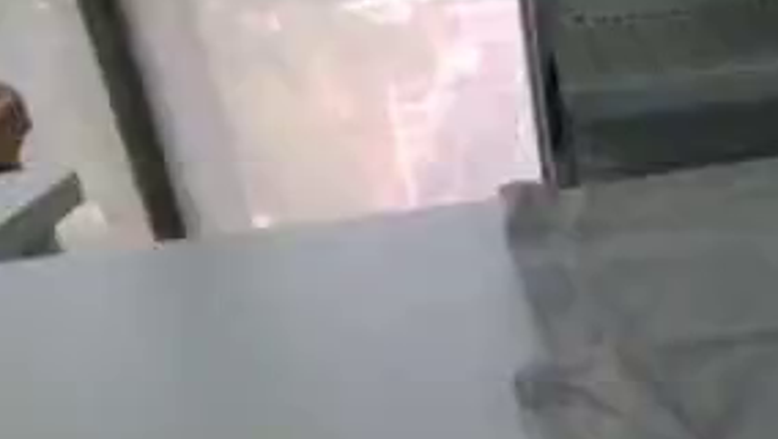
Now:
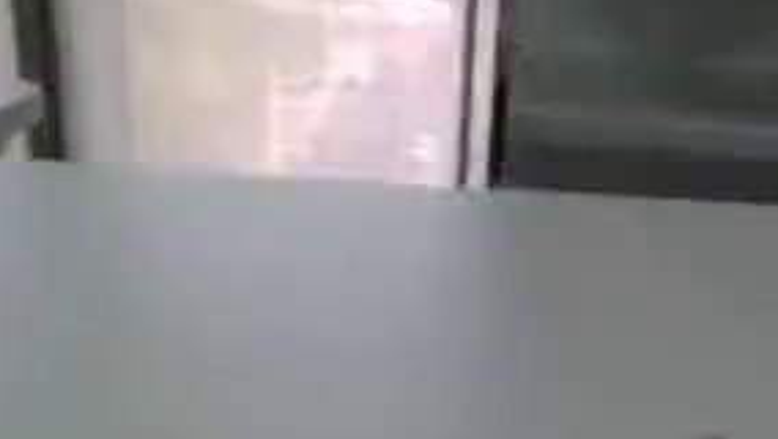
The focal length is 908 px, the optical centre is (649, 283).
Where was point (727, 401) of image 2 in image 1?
[760, 438]
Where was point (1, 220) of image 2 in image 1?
out of view
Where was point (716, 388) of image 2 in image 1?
[747, 420]
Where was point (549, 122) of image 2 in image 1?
[604, 96]
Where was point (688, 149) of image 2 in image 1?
[766, 93]
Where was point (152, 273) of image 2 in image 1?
[123, 374]
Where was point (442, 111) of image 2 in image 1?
[520, 98]
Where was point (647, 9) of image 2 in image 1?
out of view
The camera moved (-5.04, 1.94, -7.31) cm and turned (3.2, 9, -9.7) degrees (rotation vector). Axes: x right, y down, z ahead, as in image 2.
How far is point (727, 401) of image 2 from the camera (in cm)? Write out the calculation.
In image 1: (760, 438)
Lens distortion: small
Without the rotation = (760, 438) rotated by (-3.2, -9, 9.7) degrees = (586, 494)
Shift in x = 586 − 727 = -141 px
Pixels from centre = 586 − 649 = -63 px
Depth = (focal length × move right − pixels from centre × move ahead) ÷ shift = (908 × (-5.04) − (-63) × (-7.31)) ÷ (-141) = (-4576.32 − 460.53) ÷ (-141) = -5036.85 ÷ (-141) = 35.7 cm
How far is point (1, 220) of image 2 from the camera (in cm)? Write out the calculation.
In image 1: out of view, so can't triangulate
Estimated depth ≈ 41.8 cm
